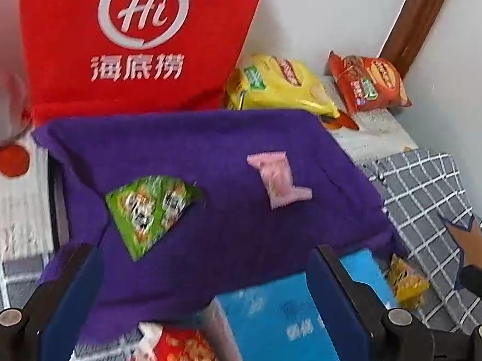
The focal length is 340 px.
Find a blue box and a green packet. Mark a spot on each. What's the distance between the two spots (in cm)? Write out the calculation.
Blue box: pixel (266, 333), depth: about 20.8 cm
Green packet: pixel (145, 207), depth: about 28.7 cm
Offset across the image: about 12.3 cm
Depth offset = 28.7 - 20.8 = 7.9 cm
Distance = sqrt(offset across the image^2 + depth offset^2) = sqrt(12.3^2 + 7.9^2) = 14.6 cm
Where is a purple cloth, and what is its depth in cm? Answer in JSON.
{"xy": [227, 241], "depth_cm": 31.5}
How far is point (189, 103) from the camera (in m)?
0.386
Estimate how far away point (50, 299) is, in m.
0.076
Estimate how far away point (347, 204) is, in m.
0.366
